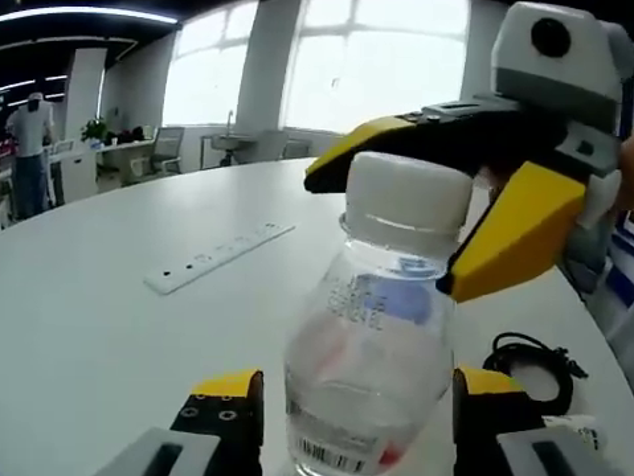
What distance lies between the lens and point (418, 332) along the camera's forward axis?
66 millimetres

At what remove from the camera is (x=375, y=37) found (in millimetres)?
2137

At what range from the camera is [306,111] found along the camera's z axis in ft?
8.853

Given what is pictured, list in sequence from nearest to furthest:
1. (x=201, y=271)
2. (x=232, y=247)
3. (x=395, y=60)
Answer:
(x=201, y=271) → (x=232, y=247) → (x=395, y=60)

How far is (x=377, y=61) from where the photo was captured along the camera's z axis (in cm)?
220.9

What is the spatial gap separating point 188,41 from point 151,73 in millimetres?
1004

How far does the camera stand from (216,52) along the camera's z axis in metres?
2.971

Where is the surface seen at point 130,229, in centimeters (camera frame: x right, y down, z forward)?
(-35.0, -2.0, 43.4)

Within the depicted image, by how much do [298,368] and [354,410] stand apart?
0.067 feet

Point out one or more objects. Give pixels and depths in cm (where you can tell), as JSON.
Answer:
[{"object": "clear bottle", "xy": [371, 372]}, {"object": "white cap", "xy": [407, 189], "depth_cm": 5.7}, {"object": "paper cup", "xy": [576, 429]}, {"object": "white power strip", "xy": [219, 258], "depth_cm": 37.4}, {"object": "coiled black cable", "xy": [530, 366]}, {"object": "white table", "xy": [73, 332]}]

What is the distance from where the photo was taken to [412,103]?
2.195 m

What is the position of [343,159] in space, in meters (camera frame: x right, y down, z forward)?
(0.010, -0.032, 0.111)

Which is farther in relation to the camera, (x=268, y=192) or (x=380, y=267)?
(x=268, y=192)

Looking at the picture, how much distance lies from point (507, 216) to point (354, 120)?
8.850 feet

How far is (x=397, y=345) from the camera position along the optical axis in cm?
6.5

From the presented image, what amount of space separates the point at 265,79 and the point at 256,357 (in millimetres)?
3171

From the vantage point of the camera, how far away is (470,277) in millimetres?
61

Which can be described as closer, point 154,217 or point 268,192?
point 154,217
